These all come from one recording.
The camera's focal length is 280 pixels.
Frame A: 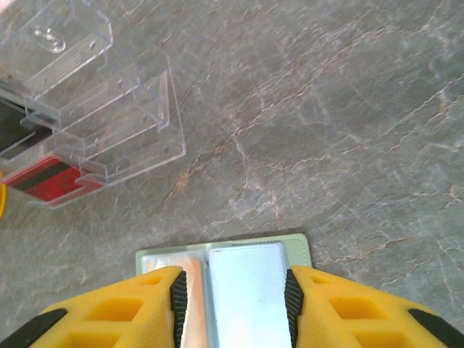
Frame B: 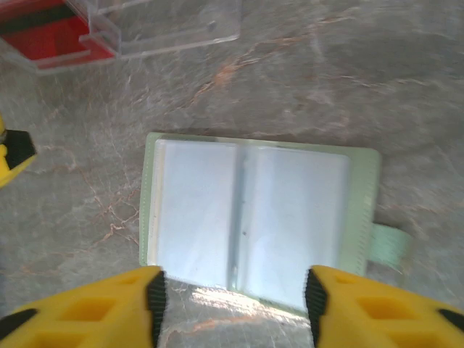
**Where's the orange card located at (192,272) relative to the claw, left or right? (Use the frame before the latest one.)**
Left, no doubt.

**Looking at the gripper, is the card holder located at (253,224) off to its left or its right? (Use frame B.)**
My answer: right.

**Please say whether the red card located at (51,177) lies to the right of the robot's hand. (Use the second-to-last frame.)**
No.

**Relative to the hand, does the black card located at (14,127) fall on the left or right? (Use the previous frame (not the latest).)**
Left for the black card located at (14,127).

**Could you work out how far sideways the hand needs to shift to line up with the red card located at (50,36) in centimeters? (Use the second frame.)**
Just about 13.8 cm left.

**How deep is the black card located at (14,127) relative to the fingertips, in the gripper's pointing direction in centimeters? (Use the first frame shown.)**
About 17.4 cm, forward only.

